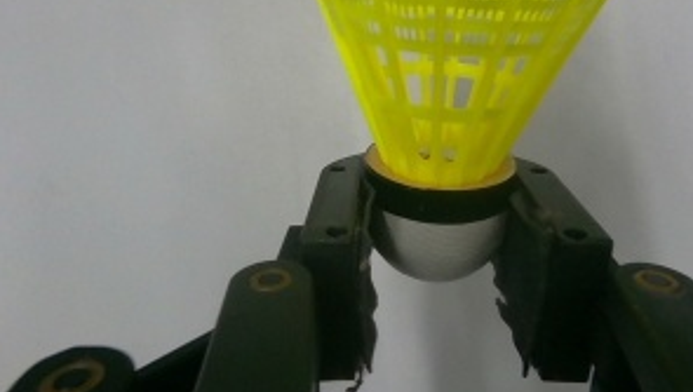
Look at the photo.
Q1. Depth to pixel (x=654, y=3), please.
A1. Roughly 173 mm.

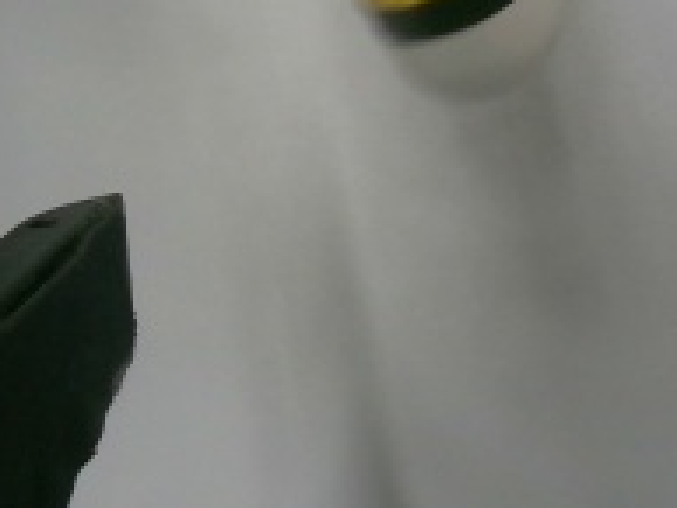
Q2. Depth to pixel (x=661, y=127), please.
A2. Roughly 203 mm.

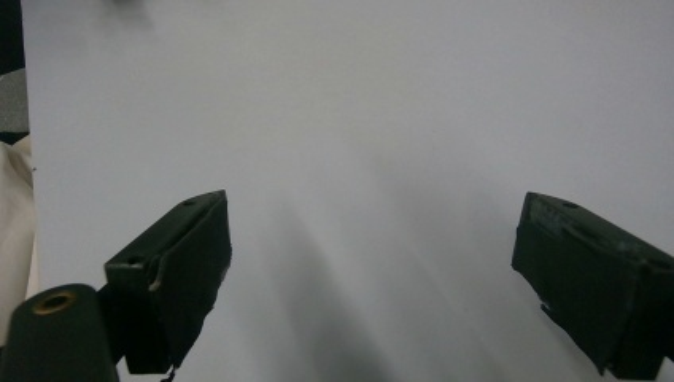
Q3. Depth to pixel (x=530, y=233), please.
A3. Roughly 87 mm.

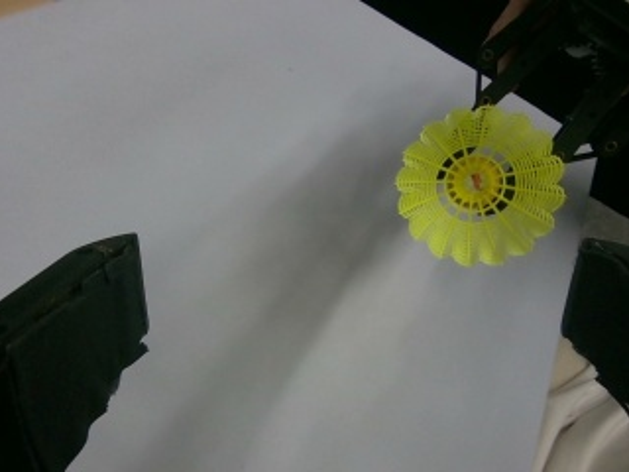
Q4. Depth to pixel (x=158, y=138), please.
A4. Roughly 317 mm.

